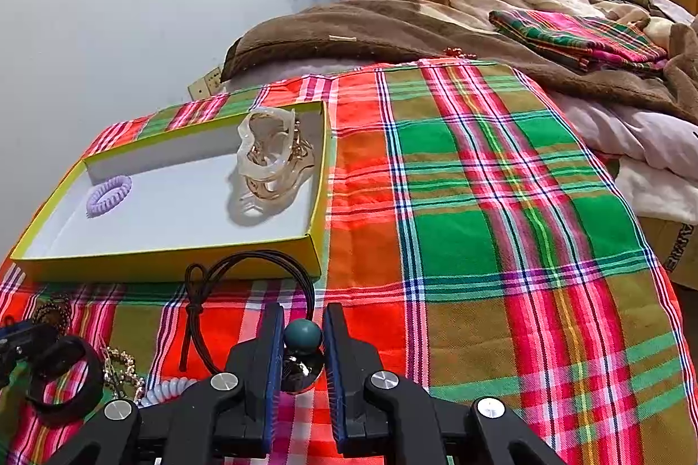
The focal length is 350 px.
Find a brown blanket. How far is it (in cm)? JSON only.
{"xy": [432, 10], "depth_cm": 55.9}
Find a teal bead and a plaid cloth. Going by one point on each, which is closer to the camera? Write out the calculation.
Teal bead: pixel (300, 336), depth: about 11.1 cm
Plaid cloth: pixel (494, 265), depth: about 16.4 cm
Compare the depths: 11.1 < 16.4
Closer to the camera: teal bead
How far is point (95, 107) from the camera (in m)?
0.85
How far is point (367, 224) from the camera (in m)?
0.21
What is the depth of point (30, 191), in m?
0.73
